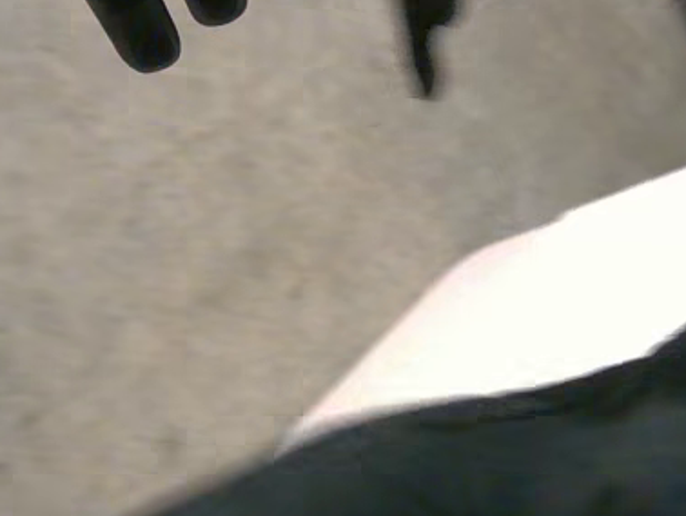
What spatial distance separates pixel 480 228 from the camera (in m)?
0.97

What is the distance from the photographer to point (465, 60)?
103.7 centimetres

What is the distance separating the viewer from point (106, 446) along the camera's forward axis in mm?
654

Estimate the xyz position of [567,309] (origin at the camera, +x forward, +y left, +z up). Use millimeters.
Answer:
(552, -178, -41)

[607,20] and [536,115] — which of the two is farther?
[607,20]

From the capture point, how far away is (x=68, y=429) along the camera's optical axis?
2.103ft

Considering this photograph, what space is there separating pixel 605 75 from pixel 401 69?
0.49 metres

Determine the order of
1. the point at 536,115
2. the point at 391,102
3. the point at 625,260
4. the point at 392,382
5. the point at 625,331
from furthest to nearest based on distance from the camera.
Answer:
the point at 536,115 → the point at 391,102 → the point at 392,382 → the point at 625,260 → the point at 625,331

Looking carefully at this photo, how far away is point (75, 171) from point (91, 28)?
0.16 meters

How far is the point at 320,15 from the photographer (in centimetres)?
90.2

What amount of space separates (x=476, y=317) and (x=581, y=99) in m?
0.66

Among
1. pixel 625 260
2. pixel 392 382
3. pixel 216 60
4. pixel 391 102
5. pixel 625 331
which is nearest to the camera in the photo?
pixel 625 331

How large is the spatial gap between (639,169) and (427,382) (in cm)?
82.3

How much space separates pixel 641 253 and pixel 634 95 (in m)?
0.85

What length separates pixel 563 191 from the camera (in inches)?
42.97

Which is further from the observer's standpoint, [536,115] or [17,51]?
[536,115]

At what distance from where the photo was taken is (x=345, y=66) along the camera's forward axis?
90.7 centimetres

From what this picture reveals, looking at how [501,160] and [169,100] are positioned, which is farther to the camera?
[501,160]

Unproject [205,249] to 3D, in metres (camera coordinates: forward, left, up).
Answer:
(0.747, 0.138, 0.009)

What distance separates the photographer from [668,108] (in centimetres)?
134.7

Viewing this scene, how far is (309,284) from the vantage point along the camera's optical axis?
2.632 feet

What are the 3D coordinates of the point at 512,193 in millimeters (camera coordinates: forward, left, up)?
(1024, -250, 95)

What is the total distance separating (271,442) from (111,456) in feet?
0.50
